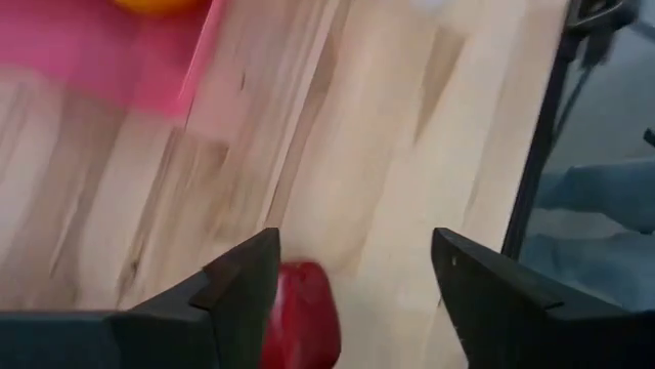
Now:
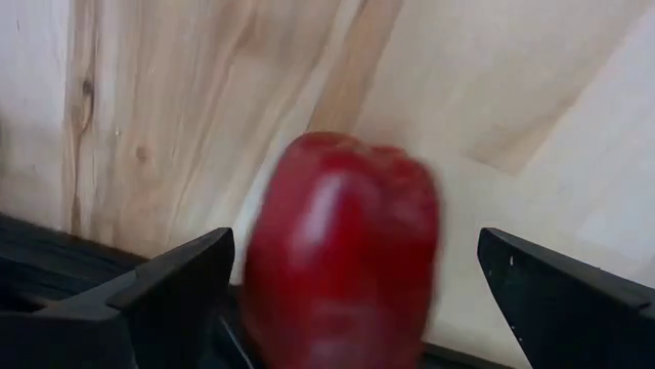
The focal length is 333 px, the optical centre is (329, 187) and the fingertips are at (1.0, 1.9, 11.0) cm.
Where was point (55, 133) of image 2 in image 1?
[109, 294]
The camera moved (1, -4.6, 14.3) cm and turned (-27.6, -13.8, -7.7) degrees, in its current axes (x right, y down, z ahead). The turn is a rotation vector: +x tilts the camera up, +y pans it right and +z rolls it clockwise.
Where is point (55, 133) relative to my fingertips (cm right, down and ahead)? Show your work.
Match in image 1: (109, 294)
Lens distortion: small
With the camera's turn undone = (109, 294) rotated by (27.6, 13.8, 7.7) degrees = (213, 105)
Shift in x = 213 - 55 = 158 px
Pixels from centre = 213 - 329 = -116 px
Depth = (focal length × move right - pixels from centre × move ahead) / shift = (333 × 1 - (-116) × 14.3) / 158 = (333 - (-1658.8)) / 158 = 1991.8 / 158 = 12.6 cm
Right of the camera = (x - centre x) × depth / focal length = (55 - 329) × 12.6 / 333 = -10.4 cm
Down from the camera = (y - centre y) × depth / focal length = (133 - 187) × 12.6 / 333 = -2.0 cm
From the fingertips = (right, down, depth) - fingertips = (-10.4, -2.0, 12.6) - (1.0, 1.9, 11.0) = (-11.4, -3.9, 1.6) cm
Is that point where the fingertips would close? no
